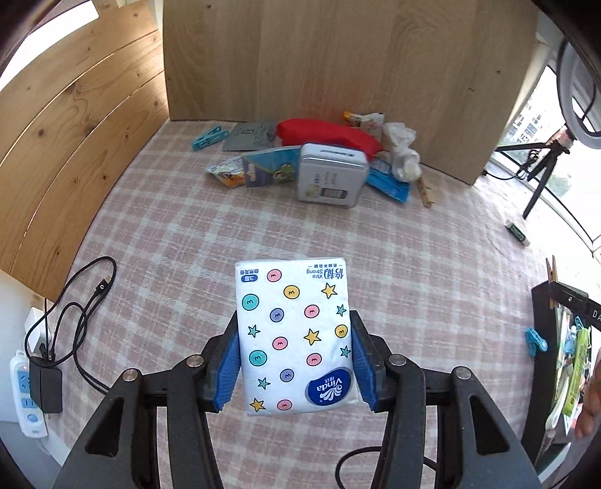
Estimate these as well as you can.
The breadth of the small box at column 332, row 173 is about 7cm.
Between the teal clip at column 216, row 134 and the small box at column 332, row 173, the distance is 19cm.
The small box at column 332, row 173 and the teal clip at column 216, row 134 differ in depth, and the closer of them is the small box.
